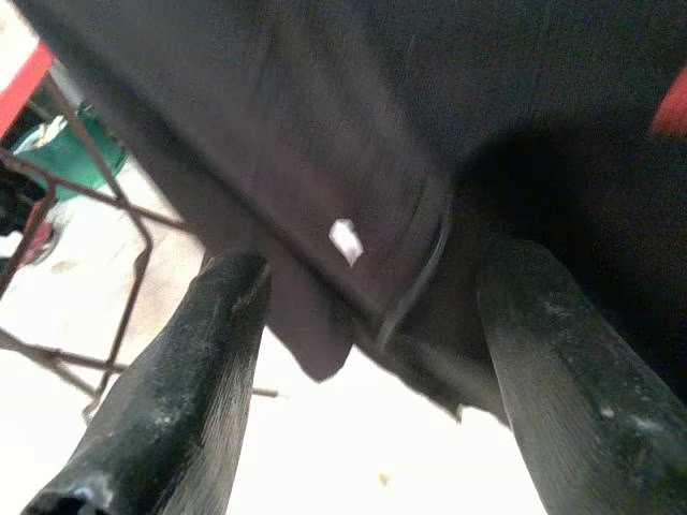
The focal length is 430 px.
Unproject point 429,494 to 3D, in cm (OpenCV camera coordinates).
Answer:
(15.2, 40.9, 75.1)

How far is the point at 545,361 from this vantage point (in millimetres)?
65

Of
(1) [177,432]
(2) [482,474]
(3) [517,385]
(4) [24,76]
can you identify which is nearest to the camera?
(1) [177,432]

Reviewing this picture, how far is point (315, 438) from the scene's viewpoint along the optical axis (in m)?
0.857

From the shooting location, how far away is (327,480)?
0.817 meters

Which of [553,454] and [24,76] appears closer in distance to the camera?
[553,454]

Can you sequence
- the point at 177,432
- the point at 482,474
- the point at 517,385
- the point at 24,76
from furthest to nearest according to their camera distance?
the point at 482,474
the point at 24,76
the point at 517,385
the point at 177,432

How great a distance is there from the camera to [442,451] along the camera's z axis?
0.772 metres

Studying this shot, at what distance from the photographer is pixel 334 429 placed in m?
0.852

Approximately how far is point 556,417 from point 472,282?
3.7cm

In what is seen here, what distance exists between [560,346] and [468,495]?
793 mm

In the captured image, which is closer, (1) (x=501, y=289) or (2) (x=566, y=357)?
(2) (x=566, y=357)

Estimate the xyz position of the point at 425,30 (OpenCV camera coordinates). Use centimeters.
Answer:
(1.5, -4.1, 7.6)

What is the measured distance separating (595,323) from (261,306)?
0.059 m

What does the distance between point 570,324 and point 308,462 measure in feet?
2.864

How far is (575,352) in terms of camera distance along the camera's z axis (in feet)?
0.202

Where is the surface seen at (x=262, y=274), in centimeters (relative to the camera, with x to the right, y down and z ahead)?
(-1.7, 0.3, 8.9)

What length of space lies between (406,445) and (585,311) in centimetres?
80.5

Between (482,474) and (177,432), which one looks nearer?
(177,432)

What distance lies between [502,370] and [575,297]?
0.79 inches

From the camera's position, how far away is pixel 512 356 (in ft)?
0.251

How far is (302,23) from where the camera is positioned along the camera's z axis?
8.4cm

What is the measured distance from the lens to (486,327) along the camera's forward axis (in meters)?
0.090
